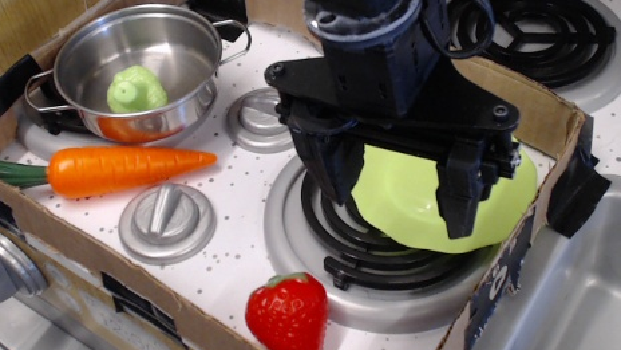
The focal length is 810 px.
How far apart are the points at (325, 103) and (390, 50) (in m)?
0.047
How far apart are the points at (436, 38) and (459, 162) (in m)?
0.047
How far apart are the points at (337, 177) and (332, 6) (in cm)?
10.2
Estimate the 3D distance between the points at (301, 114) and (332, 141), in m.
0.019
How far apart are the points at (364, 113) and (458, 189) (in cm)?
4.5
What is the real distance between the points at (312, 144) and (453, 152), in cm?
5.9
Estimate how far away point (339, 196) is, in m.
0.351
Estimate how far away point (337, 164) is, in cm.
34.3
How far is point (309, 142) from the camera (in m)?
0.325
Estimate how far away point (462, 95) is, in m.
0.292
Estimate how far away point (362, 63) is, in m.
0.278
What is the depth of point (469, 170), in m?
0.289
